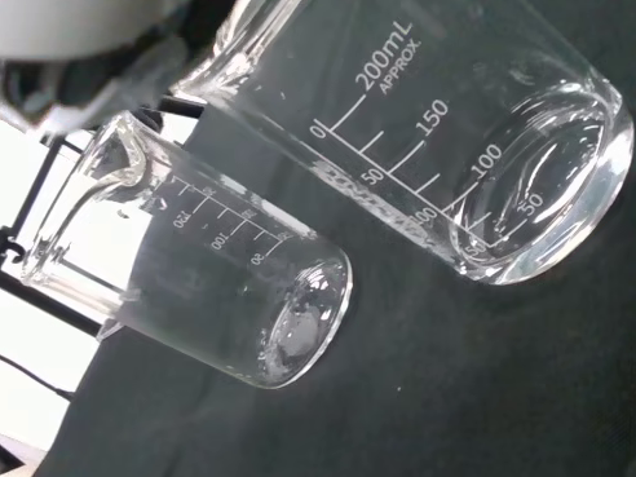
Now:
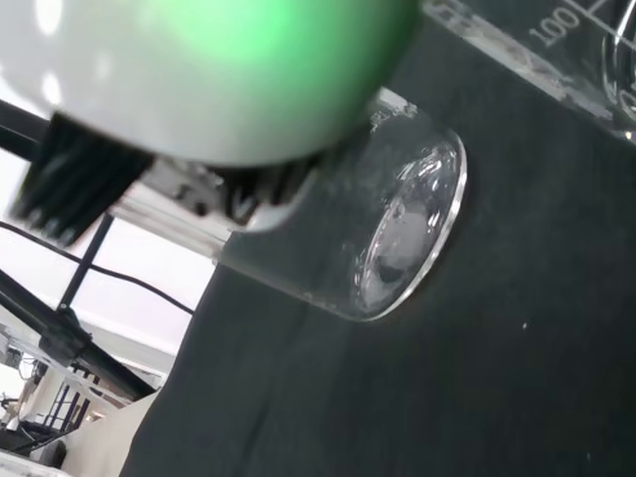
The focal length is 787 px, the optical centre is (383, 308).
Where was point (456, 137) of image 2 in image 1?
[344, 254]
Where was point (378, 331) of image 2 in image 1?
[281, 396]
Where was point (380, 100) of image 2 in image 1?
[287, 224]
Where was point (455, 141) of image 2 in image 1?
[343, 257]
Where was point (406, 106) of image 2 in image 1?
[309, 232]
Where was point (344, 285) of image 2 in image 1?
[251, 359]
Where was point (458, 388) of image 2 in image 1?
[351, 433]
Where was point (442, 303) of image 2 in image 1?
[336, 374]
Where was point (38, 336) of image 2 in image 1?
out of view
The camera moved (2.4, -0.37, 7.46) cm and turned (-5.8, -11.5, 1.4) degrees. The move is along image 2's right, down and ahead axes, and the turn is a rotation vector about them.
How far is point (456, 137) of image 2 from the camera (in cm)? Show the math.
Match in image 1: (344, 254)
Lens distortion: small
Corrected for the turn = (344, 254) rotated by (5.8, 11.5, -1.4) degrees = (501, 171)
Parallax in x = 501 - 456 = 45 px
Pixels from centre = 501 - 383 = 118 px
Depth = (focal length * move right - pixels from centre * move ahead) / parallax = (787 * 2.4 - 118 * 7.46) / 45 = (1888.8 - 880.28) / 45 = 1008.52 / 45 = 22.4 cm
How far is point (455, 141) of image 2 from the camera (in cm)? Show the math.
Match in image 1: (343, 257)
Lens distortion: small
Corrected for the turn = (343, 257) rotated by (5.8, 11.5, -1.4) degrees = (500, 174)
Parallax in x = 500 - 455 = 45 px
Pixels from centre = 500 - 383 = 117 px
Depth = (focal length * move right - pixels from centre * move ahead) / parallax = (787 * 2.4 - 117 * 7.46) / 45 = (1888.8 - 872.82) / 45 = 1015.98 / 45 = 22.6 cm
